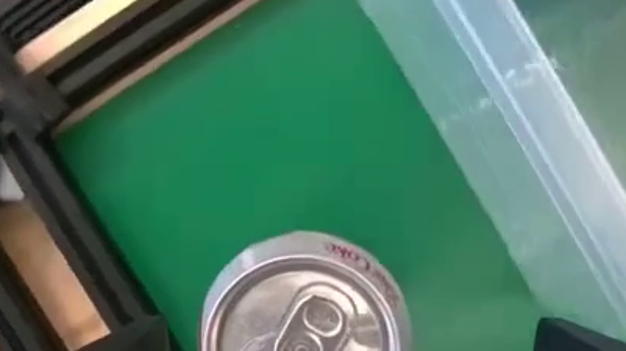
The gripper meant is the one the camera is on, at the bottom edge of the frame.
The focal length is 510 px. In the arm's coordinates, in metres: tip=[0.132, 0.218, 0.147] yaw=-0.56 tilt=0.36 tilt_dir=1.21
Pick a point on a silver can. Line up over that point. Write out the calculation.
Silver can: pixel (306, 333)
Going straight down, the gripper lands at: (354, 317)
Offset right in the picture ≈ -0.013 m
Offset up in the picture ≈ -0.005 m
Picture right, in the arm's axes = (cos(yaw), sin(yaw)) = (cos(-0.56), sin(-0.56)) = (0.847, -0.531)
Picture up, in the arm's axes = (-sin(yaw), cos(yaw)) = (0.531, 0.847)
Move = offset right × picture right + offset up × picture up = -0.013 × (0.847, -0.531) + (-0.005) × (0.531, 0.847) = (-0.014, 0.003) m
New position = tip + move = (0.132, 0.218) + (-0.014, 0.003) = (0.118, 0.221) m
Distance to move = √((-0.014)² + 0.003²) = 0.014 m
Already lined up (within 0.02 m)? 0.014 < 0.02, so yes
